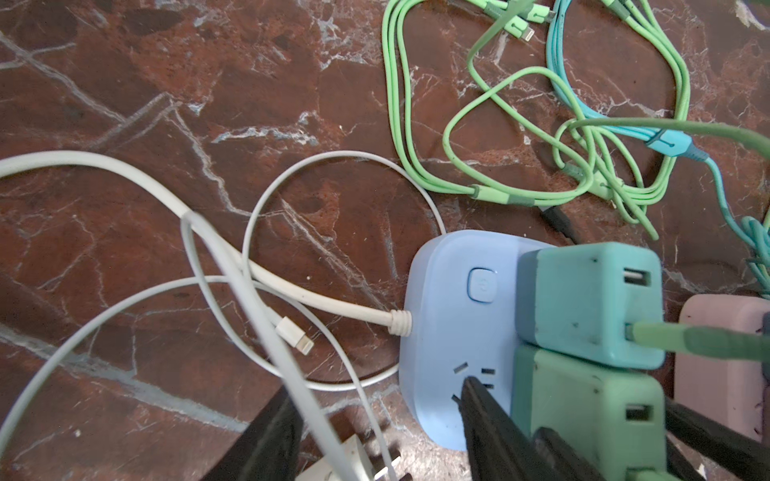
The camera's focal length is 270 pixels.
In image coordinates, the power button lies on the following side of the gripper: right.
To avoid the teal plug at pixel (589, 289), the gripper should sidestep left.
